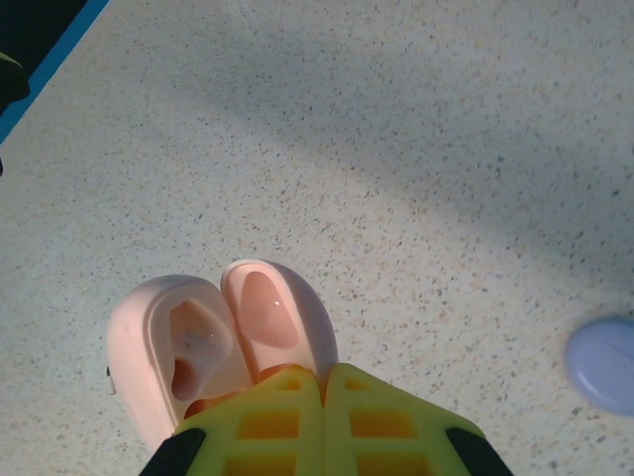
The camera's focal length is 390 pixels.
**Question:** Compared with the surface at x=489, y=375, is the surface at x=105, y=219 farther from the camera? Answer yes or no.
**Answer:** yes

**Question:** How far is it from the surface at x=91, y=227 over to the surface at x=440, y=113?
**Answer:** 36.5cm

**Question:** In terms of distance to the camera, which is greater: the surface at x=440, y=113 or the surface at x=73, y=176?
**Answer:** the surface at x=73, y=176

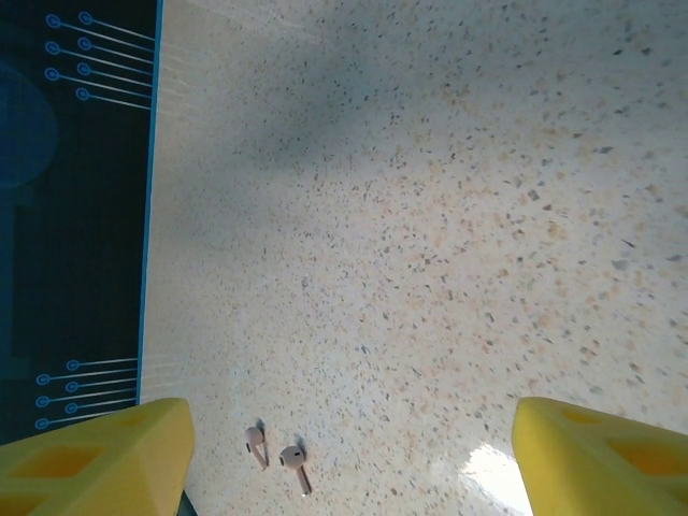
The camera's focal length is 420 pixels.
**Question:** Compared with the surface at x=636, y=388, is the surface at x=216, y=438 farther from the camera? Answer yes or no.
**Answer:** yes

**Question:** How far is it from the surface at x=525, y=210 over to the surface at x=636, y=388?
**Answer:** 7.2cm

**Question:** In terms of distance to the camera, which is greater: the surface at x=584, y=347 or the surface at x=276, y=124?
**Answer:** the surface at x=276, y=124

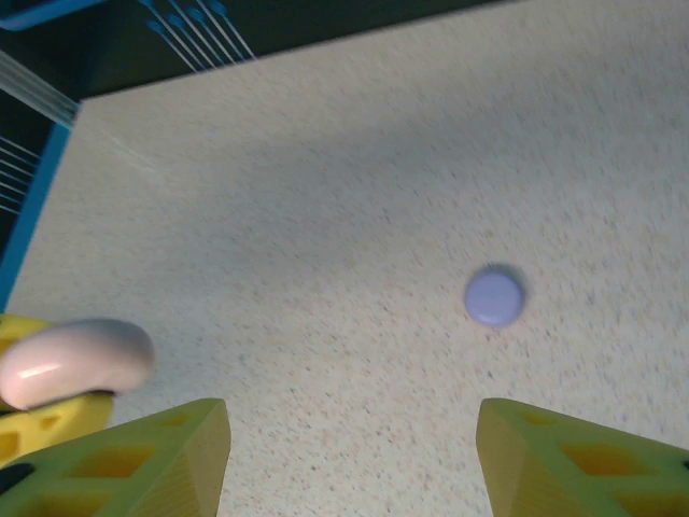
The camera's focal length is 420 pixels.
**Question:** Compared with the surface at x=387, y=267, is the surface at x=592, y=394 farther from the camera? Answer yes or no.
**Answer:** no

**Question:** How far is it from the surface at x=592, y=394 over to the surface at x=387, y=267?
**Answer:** 20.6cm

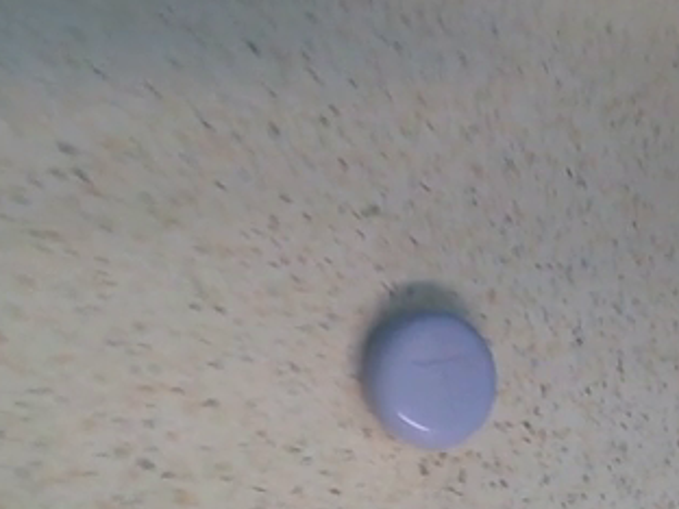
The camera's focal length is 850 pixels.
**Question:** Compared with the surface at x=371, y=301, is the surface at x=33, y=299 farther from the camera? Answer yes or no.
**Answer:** no

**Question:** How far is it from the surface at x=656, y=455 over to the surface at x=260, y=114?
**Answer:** 21.3cm

